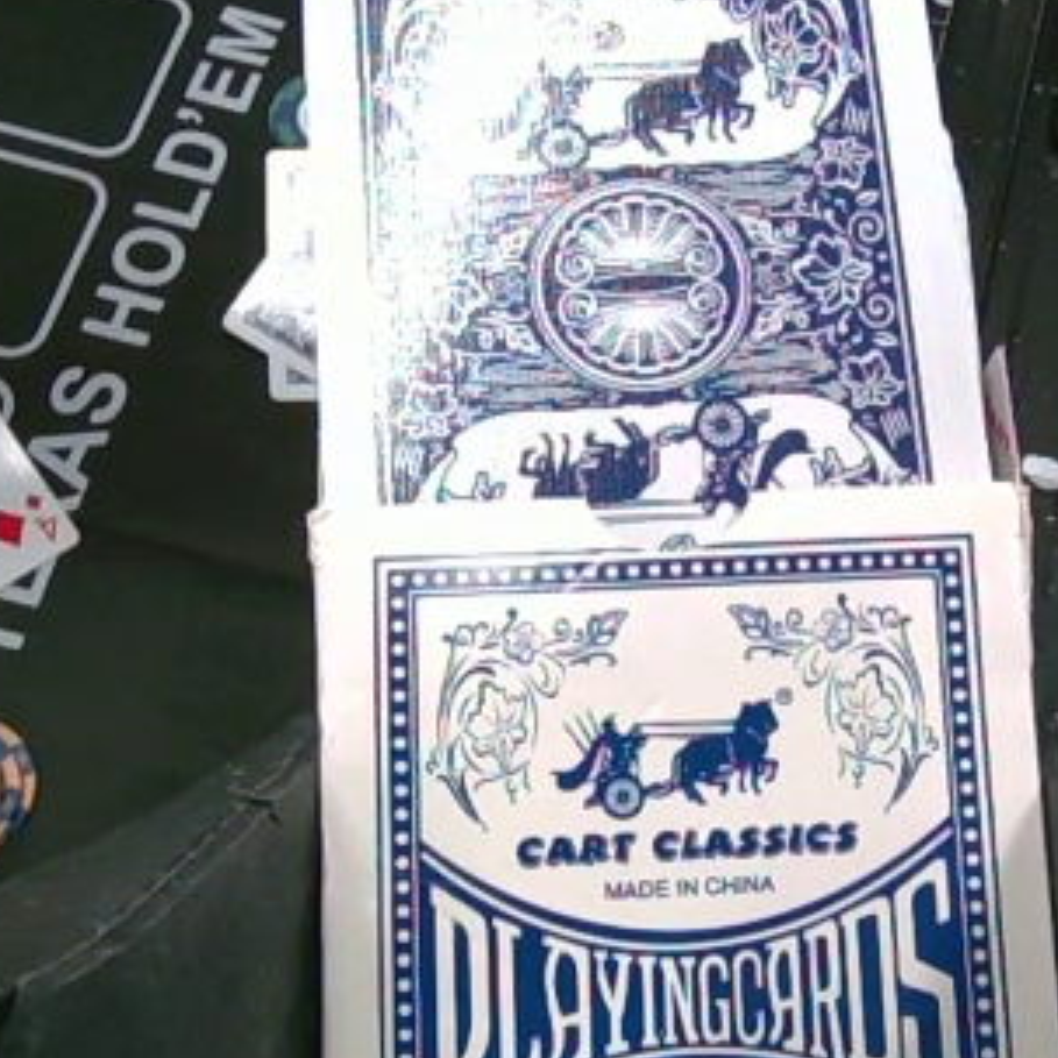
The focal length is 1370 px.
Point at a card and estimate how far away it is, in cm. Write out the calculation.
Location: (640, 200)
Endpoints: (320, 214), (959, 191)
Apparent span = √((959 - 320)² + (214 - 191)²) = 639 px
Real span ≈ 6.4 cm
Depth = focal length · real span / apparent span = 1370 · 6.4 / 639 = 13.7 cm
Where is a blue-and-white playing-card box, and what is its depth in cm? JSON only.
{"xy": [696, 1038], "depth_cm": 11.4}
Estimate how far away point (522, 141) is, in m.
0.137
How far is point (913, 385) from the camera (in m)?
0.133
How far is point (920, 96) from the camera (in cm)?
14.0
